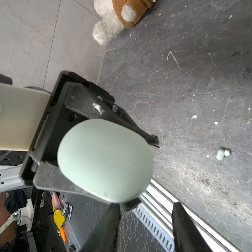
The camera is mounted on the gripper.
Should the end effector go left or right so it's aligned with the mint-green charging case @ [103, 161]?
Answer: Left
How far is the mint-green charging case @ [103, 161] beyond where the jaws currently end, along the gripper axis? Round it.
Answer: 0.01 m
